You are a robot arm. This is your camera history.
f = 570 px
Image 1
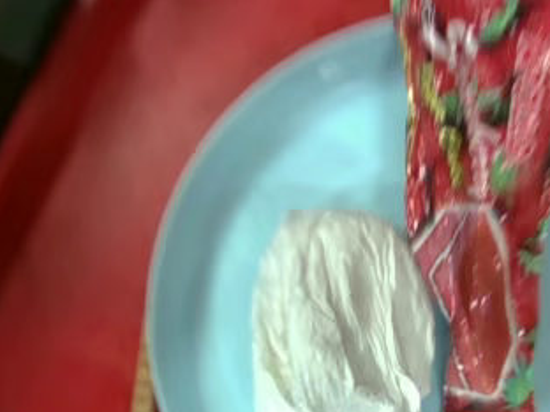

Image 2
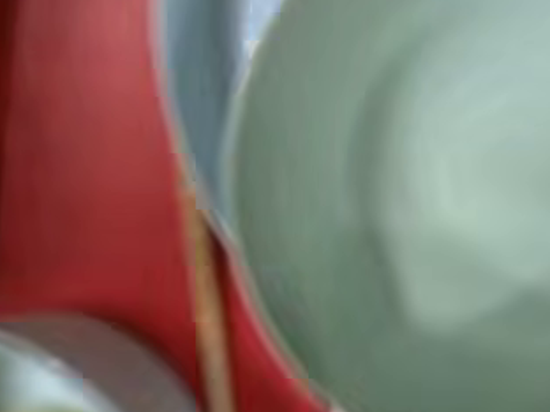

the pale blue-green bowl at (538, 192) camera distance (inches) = 5
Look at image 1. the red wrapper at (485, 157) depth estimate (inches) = 6
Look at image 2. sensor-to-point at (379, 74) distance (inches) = 6
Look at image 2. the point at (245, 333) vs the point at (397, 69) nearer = point at (397, 69)
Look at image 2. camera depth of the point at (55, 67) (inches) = 7
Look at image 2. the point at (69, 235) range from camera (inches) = 7
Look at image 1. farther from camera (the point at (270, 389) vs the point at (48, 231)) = point at (48, 231)
